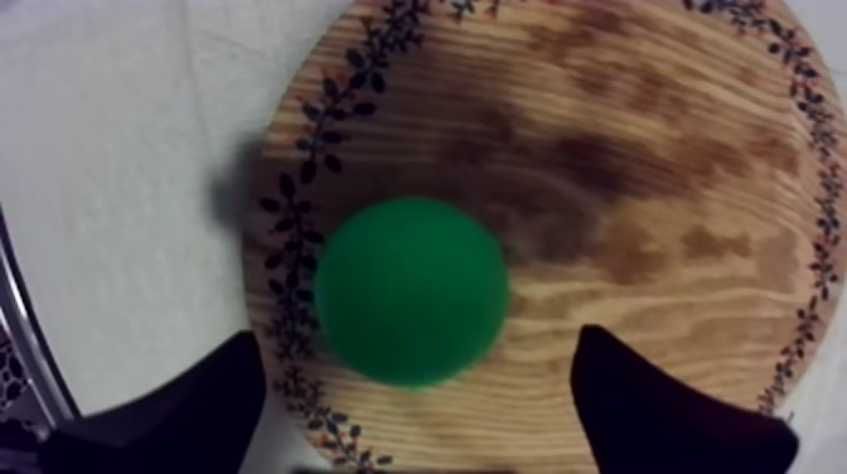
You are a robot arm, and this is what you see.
- What depth would a depth sensor at the camera report for the green pear? Tell me briefly.
- Close to 0.142 m.
- The green pear — how wide is it in reality? Tell me briefly.
- It's about 0.061 m across.
- what is distance of the round wooden board to the camera
Tell me briefly.
- It's roughly 0.186 m from the lens.
